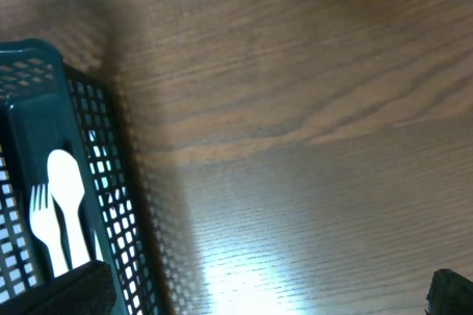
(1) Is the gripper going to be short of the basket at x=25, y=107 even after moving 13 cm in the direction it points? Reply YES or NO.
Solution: YES
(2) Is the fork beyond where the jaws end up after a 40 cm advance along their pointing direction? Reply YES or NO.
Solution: NO
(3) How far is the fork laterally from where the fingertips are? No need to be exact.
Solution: Left 21 cm
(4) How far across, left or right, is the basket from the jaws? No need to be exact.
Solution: Left 23 cm
